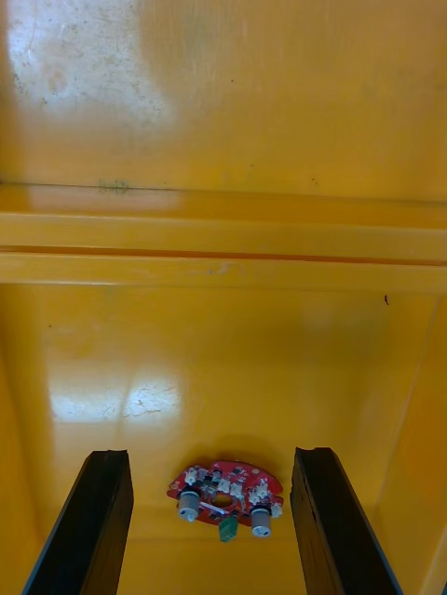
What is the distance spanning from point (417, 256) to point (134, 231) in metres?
0.132

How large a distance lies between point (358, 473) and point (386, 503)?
38 mm

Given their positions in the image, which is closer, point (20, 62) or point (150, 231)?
point (150, 231)

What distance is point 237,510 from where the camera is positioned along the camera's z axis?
313mm

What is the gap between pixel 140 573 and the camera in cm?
32.0

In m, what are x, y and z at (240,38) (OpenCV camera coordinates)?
(0.014, -0.133, 0.193)

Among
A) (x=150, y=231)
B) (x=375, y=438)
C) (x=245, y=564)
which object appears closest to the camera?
(x=150, y=231)

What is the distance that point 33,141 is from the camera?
0.682 feet

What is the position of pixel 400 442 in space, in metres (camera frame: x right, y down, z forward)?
(0.152, 0.125, 0.295)

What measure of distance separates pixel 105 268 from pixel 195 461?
0.202 m

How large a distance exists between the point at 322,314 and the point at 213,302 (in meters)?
0.076

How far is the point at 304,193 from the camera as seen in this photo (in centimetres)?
22.3

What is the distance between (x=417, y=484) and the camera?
0.275m

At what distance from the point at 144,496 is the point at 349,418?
18.4 centimetres

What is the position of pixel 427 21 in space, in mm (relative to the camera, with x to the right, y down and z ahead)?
(113, -142, 192)

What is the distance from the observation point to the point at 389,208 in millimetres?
211

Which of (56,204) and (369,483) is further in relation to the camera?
(369,483)

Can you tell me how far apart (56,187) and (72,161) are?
0.060 ft

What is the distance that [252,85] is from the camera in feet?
0.659

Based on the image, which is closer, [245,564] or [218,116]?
[218,116]

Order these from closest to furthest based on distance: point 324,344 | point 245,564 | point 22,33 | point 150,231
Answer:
point 150,231
point 22,33
point 324,344
point 245,564

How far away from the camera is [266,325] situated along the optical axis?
255 millimetres

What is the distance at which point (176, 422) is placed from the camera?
11.13 inches
